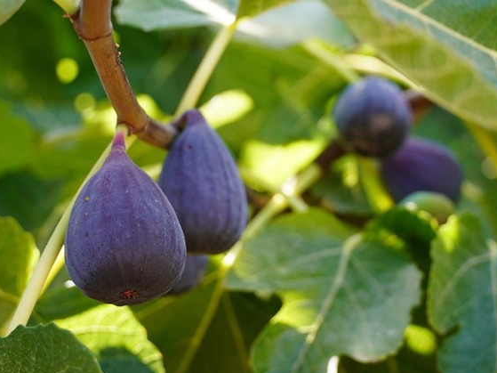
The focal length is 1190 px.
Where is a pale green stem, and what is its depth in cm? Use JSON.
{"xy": [47, 260], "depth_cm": 49.3}
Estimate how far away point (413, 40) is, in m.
0.52
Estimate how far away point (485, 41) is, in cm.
51.7
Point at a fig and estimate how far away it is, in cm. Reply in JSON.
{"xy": [124, 235], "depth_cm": 43.7}
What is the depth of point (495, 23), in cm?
51.3
